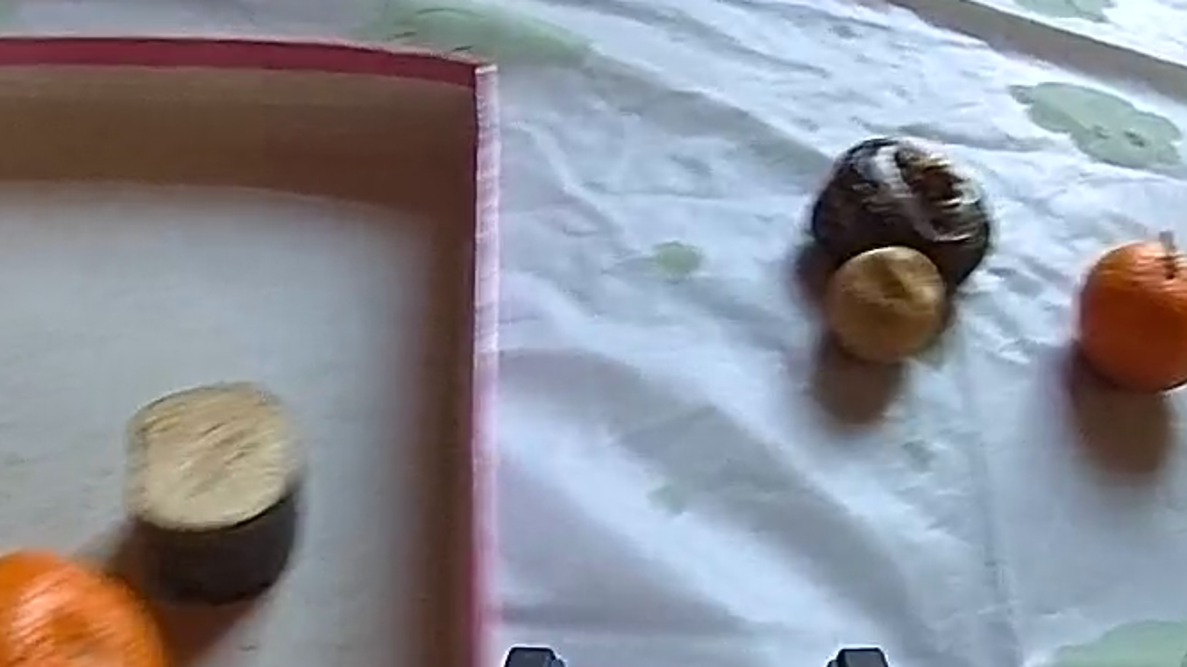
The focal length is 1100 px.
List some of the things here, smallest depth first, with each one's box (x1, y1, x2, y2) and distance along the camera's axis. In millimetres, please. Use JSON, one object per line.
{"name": "small brown longan", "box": [824, 247, 949, 363], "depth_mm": 244}
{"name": "dark dried mushroom", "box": [810, 137, 991, 290], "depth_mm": 267}

